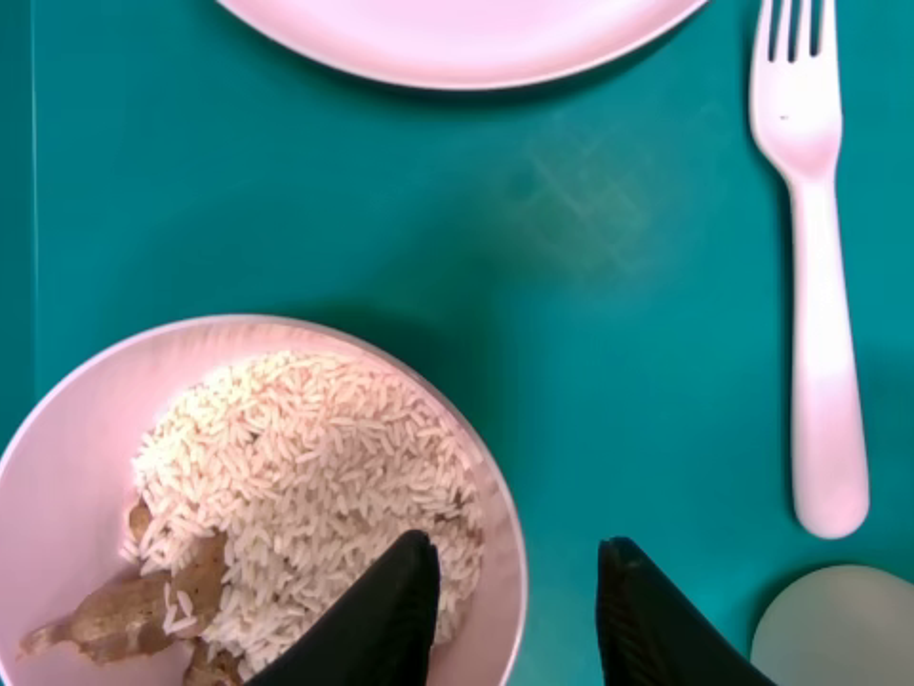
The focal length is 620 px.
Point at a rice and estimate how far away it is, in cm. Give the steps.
Location: (303, 456)
Edge pixels: (142, 536), (471, 477)
Size in pixels = √((471 - 142)² + (536 - 477)²) = 334 px
Actual size ≈ 8.8 cm
Distance from the camera = focal length × actual size / size in pixels = 620 × 8.8 / 334 = 16.3 cm
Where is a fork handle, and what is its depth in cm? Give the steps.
Location: (829, 431)
Edge pixels: (811, 181), (833, 538)
Size in pixels = √((833 - 811)² + (538 - 181)²) = 358 px
Actual size ≈ 10.6 cm
Distance from the camera = focal length × actual size / size in pixels = 620 × 10.6 / 358 = 18.4 cm
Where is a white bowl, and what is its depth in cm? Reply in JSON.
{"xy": [50, 536], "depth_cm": 14.7}
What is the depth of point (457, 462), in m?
0.176
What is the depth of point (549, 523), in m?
0.189
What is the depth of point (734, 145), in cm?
17.9
